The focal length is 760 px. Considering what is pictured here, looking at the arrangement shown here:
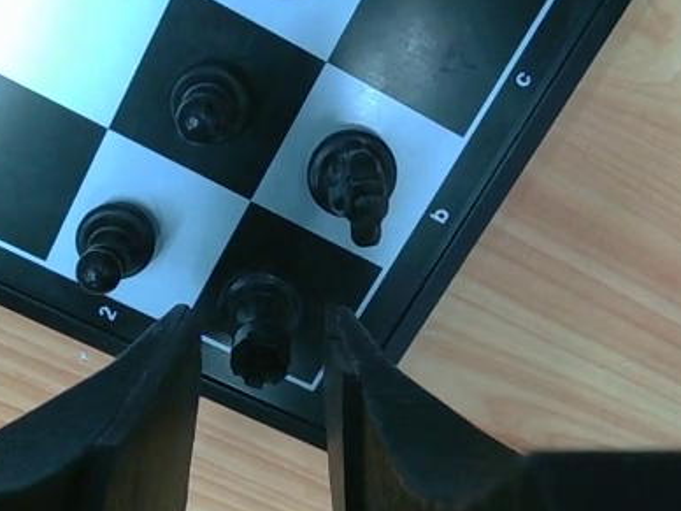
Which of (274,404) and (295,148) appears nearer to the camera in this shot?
(295,148)

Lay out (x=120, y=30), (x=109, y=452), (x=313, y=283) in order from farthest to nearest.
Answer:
(x=313, y=283)
(x=120, y=30)
(x=109, y=452)

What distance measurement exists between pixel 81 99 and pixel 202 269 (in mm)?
42

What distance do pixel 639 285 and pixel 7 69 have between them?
0.494ft

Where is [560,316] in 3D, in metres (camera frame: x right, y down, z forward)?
(0.053, 0.015, 0.189)

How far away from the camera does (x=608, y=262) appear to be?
185 millimetres

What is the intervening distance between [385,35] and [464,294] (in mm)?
68

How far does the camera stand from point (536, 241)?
181mm

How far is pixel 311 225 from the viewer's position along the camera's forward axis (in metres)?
0.156

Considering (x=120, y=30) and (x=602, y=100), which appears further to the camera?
(x=602, y=100)

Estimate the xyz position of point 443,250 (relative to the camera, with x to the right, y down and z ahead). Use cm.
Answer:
(2.1, -0.1, 16.1)

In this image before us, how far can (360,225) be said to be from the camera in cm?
13.6

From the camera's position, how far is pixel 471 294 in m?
0.184

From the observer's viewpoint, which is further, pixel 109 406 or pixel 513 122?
pixel 513 122

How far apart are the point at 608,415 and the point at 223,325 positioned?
0.342ft

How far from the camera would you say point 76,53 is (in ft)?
0.456

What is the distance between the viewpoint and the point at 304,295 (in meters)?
0.161

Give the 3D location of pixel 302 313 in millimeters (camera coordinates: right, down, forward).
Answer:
(-8, 12, 162)

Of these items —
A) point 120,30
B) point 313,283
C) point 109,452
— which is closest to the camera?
point 109,452

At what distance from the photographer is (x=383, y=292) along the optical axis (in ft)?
0.535

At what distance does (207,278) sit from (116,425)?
0.239ft

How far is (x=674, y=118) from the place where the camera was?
0.572ft
